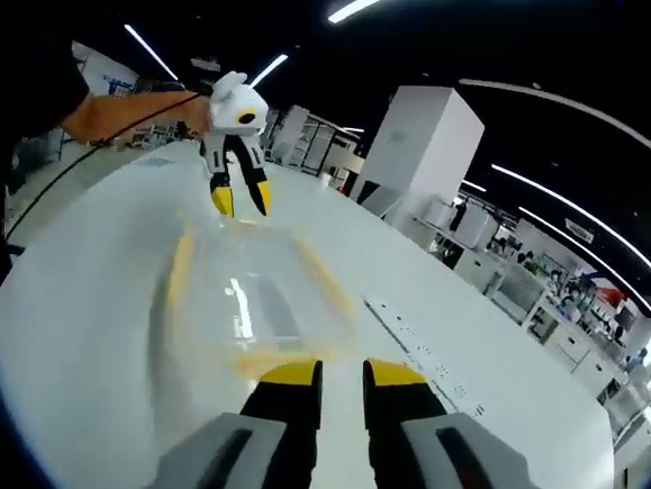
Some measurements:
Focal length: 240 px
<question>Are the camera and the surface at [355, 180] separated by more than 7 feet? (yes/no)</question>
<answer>yes</answer>
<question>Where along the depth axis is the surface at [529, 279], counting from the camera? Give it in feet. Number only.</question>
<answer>4.6</answer>
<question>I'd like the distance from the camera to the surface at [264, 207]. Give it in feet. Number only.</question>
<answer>1.1</answer>
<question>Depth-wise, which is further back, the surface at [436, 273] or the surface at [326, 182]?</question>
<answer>surface at [326, 182]</answer>
